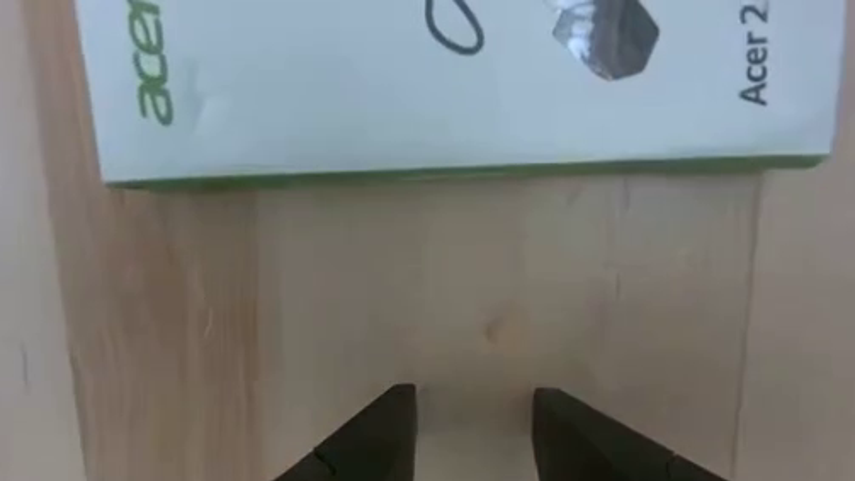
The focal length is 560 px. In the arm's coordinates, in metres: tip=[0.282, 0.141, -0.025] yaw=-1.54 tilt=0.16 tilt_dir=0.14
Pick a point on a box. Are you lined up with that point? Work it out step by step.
Box: at (254, 87)
Where the gripper would land: (476, 402)
Offset right in the picture ≈ -0.033 m
Offset up in the picture ≈ 0.054 m
Picture right, in the arm's axes = (cos(yaw), sin(yaw)) = (cos(-1.54), sin(-1.54)) = (0.031, -1.000)
Picture up, in the arm's axes = (-sin(yaw), cos(yaw)) = (1.000, 0.031)
Move = offset right × picture right + offset up × picture up = -0.033 × (0.031, -1.000) + 0.054 × (1.000, 0.031) = (0.053, 0.035) m
Goal = tip + move = (0.282, 0.141) + (0.053, 0.035) = (0.335, 0.176) m
Distance to move = √(0.053² + 0.035²) = 0.064 m
Lined up (within 0.02 m)? 0.064 ≥ 0.02, so no
